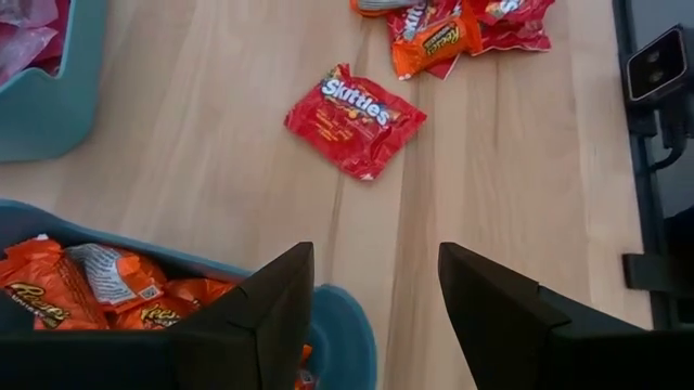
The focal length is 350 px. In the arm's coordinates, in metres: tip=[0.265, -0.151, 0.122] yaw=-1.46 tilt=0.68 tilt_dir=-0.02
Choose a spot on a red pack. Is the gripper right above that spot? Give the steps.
Red pack: at (355, 120)
Where the gripper would land: (344, 289)
Error right in the picture ≈ 0.005 m
Error up in the picture ≈ 0.121 m
Picture right, in the arm's axes = (cos(yaw), sin(yaw)) = (cos(-1.46), sin(-1.46)) = (0.111, -0.994)
Picture up, in the arm's axes = (-sin(yaw), cos(yaw)) = (0.994, 0.111)
Move = error right × picture right + error up × picture up = 0.005 × (0.111, -0.994) + 0.121 × (0.994, 0.111) = (0.121, 0.008) m
New position = tip + move = (0.265, -0.151) + (0.121, 0.008) = (0.386, -0.143) m
Distance to move = √(0.121² + 0.008²) = 0.121 m
Lined up (within 0.02 m)? 0.121 ≥ 0.02, so no
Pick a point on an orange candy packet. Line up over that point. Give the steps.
Orange candy packet: at (47, 286)
Where the gripper would land: (344, 289)
Error right in the picture ≈ -0.159 m
Error up in the picture ≈ -0.003 m
Picture right, in the arm's axes = (cos(yaw), sin(yaw)) = (cos(-1.46), sin(-1.46)) = (0.111, -0.994)
Picture up, in the arm's axes = (-sin(yaw), cos(yaw)) = (0.994, 0.111)
Move = error right × picture right + error up × picture up = -0.159 × (0.111, -0.994) + (-0.003) × (0.994, 0.111) = (-0.021, 0.158) m
New position = tip + move = (0.265, -0.151) + (-0.021, 0.158) = (0.244, 0.007) m
Distance to move = √((-0.021)² + 0.158²) = 0.159 m
Already lined up (within 0.02 m)? 0.159 ≥ 0.02, so no
